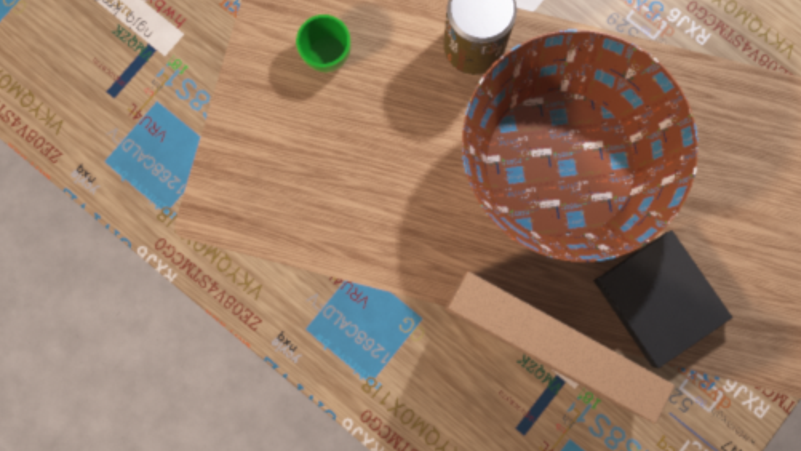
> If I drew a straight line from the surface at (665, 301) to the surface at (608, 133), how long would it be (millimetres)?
approx. 183 millimetres
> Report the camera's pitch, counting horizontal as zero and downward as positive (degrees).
approx. 84 degrees
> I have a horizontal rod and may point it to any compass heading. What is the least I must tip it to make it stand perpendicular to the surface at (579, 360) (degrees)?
approx. 90 degrees
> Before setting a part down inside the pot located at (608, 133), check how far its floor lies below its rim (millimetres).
approx. 115 millimetres
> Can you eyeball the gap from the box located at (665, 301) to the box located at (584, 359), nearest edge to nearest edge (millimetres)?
approx. 16 millimetres
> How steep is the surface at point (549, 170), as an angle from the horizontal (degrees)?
approx. 0 degrees
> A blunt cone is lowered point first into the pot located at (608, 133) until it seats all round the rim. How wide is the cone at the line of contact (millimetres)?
approx. 215 millimetres
